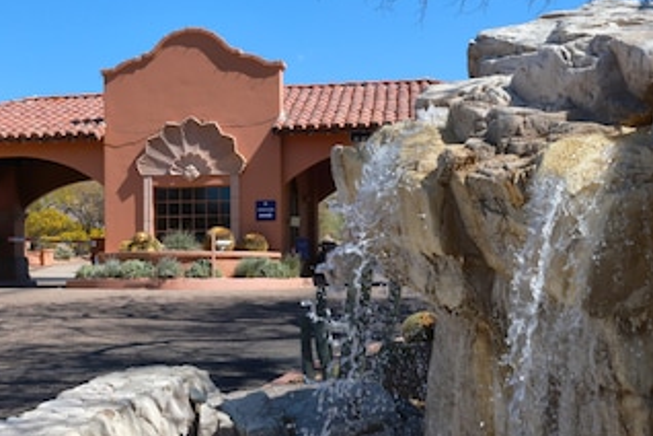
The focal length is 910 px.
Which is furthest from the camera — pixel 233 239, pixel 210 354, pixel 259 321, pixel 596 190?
pixel 233 239

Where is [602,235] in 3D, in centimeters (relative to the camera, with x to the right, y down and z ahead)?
(83, 5, 284)

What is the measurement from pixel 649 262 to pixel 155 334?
29.4 ft

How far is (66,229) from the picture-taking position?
4637 cm

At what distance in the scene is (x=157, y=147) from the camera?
19.8 meters

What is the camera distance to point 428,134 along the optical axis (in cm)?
393

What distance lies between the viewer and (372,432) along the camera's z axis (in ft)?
16.0

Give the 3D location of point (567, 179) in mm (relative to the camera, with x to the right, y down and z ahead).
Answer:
(732, -116, 2876)

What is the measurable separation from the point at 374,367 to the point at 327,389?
60cm

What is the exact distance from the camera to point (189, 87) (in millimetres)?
19801

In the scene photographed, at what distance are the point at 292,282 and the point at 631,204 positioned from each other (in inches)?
569

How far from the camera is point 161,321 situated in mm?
12355

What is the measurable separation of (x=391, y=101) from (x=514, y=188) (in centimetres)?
1751

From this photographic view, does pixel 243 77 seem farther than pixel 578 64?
Yes

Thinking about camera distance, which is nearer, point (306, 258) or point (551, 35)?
point (551, 35)

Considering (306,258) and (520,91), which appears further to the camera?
(306,258)

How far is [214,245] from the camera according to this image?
18571mm

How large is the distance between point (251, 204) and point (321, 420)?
14.3 meters

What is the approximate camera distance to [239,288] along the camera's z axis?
16609mm

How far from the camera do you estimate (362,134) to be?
740 inches

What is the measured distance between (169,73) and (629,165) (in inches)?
705

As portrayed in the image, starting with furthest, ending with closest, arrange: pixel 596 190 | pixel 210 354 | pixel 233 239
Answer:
pixel 233 239
pixel 210 354
pixel 596 190

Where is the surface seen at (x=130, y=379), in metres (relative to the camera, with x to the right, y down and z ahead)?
(-1.27, 1.05, 5.78)
